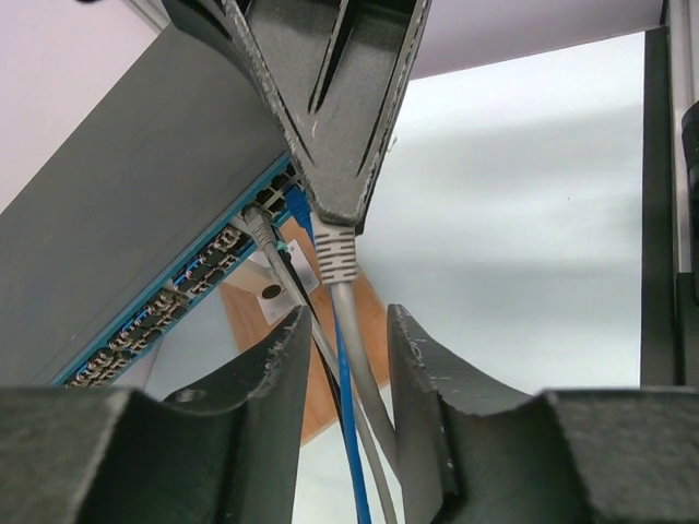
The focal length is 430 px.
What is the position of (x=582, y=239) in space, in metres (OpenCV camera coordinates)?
(0.253, -0.028, 0.467)

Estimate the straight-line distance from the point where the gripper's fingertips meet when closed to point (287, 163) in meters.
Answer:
0.153

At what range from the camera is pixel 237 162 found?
0.292 meters

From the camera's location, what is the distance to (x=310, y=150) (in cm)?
13.1

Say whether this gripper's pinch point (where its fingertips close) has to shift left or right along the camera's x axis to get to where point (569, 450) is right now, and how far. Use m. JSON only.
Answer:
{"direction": "right", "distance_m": 0.019}

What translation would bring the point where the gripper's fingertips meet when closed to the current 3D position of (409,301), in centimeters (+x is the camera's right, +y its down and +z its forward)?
(7.2, 2.8, 38.9)

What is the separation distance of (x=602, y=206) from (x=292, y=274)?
38.3cm

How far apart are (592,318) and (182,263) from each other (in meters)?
0.391

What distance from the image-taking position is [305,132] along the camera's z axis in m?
0.132

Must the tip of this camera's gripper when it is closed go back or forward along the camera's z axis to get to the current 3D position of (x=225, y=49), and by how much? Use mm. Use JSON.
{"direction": "forward", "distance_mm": 21}

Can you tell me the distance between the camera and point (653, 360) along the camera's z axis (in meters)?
0.394

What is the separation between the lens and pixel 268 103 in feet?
0.453

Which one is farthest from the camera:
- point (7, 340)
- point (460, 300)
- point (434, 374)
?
point (460, 300)

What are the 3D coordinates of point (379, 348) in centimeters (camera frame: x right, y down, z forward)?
(3.2, 10.3, 52.6)

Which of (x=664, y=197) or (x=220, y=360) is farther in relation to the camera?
(x=220, y=360)

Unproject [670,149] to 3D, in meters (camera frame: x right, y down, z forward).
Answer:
(0.346, -0.127, 0.462)

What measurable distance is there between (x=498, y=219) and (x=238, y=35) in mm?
443

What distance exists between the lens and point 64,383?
315 millimetres

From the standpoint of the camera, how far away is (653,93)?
493 millimetres

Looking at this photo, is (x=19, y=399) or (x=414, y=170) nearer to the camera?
(x=19, y=399)

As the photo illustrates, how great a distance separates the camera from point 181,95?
1.214ft

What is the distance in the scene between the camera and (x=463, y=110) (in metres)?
0.610

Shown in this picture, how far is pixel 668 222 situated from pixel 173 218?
472 mm

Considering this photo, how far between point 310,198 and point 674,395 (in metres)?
0.108

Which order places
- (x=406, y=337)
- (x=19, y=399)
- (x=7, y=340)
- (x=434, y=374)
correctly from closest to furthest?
(x=19, y=399) → (x=434, y=374) → (x=406, y=337) → (x=7, y=340)

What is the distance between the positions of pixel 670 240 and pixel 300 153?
1.472 ft
